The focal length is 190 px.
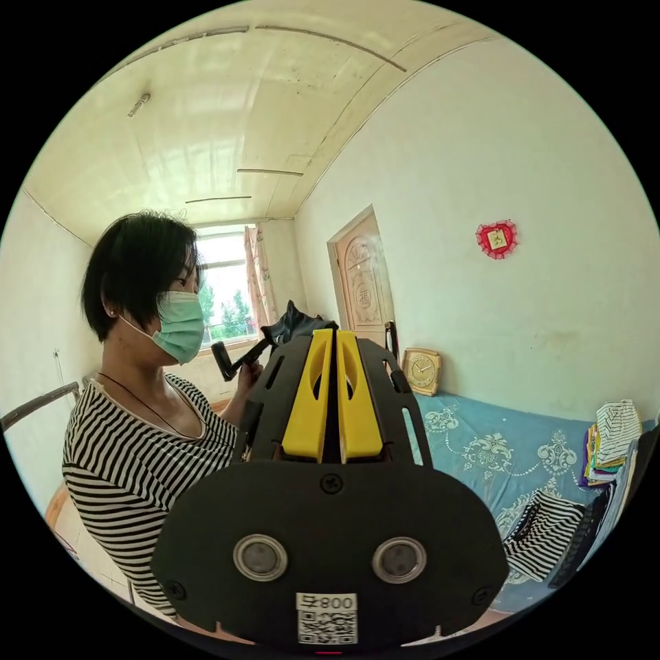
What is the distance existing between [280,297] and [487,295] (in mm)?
3227

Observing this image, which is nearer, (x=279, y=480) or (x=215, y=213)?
(x=279, y=480)

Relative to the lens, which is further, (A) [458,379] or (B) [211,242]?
(B) [211,242]

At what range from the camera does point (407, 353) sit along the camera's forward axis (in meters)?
1.722

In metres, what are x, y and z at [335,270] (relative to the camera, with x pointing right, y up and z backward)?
(0.062, 0.985, -2.753)

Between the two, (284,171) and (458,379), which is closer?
(458,379)

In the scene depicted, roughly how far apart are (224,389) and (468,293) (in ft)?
12.565

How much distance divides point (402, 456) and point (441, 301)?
1.599 metres

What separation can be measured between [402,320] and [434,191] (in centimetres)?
118.7

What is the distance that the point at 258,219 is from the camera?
3216mm

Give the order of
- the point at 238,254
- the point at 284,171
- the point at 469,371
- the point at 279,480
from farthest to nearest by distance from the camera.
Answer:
1. the point at 238,254
2. the point at 284,171
3. the point at 469,371
4. the point at 279,480

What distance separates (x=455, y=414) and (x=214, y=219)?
4.383 m

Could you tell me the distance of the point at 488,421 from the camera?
3.031ft

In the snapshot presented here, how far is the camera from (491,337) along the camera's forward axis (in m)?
1.056

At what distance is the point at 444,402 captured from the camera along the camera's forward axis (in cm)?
131.2

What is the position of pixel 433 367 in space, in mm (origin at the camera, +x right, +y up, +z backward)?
(853, -253, -1473)

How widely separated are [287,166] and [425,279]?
237.2cm

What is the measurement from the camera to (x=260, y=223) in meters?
3.248

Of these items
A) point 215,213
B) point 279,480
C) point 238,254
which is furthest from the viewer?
point 238,254

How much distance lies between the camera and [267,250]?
3361 mm

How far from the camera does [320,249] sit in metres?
2.932

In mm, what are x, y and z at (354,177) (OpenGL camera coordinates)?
(273, 1916, -1839)

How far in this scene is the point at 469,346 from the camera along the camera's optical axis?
47.98 inches
